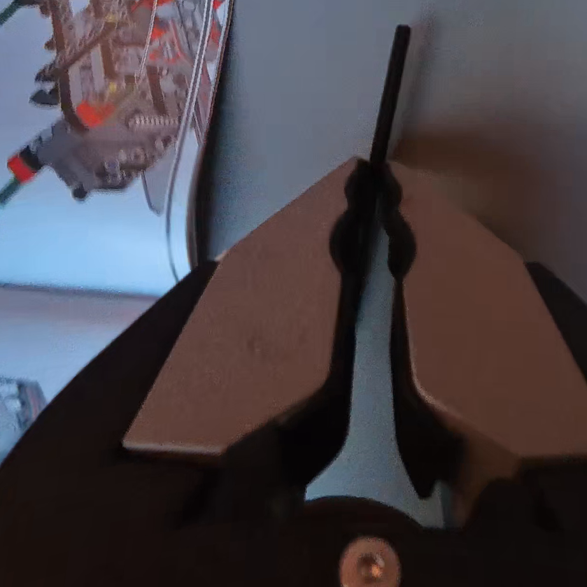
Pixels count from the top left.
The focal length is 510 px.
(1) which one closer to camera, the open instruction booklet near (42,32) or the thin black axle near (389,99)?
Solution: The thin black axle
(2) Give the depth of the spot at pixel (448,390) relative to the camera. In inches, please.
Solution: 2.8 inches
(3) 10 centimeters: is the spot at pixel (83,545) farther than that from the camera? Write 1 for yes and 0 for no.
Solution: 0
